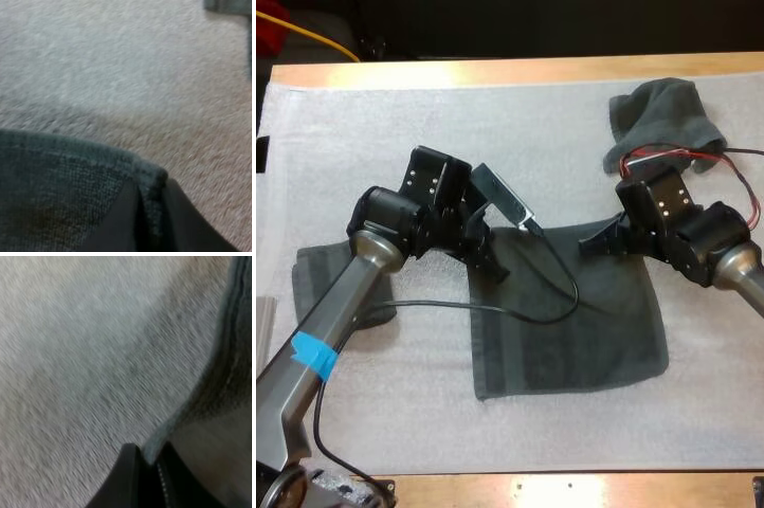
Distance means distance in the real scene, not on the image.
Between point [210, 8] and point [184, 56], the distance is 47 mm.
The distance from the camera to point [27, 109] is 272 mm.
Along the camera's viewing axis, point [109, 74] is 273 mm out.
